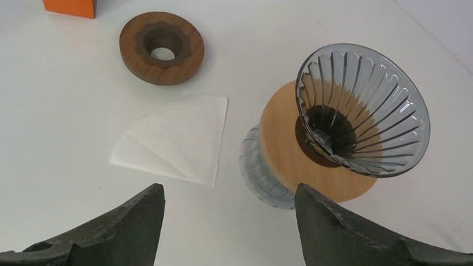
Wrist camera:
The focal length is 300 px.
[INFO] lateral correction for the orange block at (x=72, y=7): left
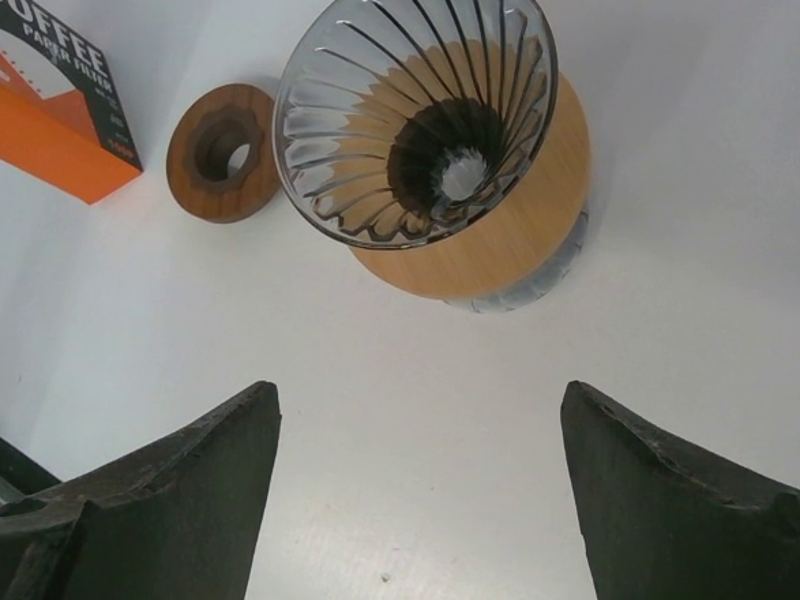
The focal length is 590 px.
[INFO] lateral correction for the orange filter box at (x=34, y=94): left
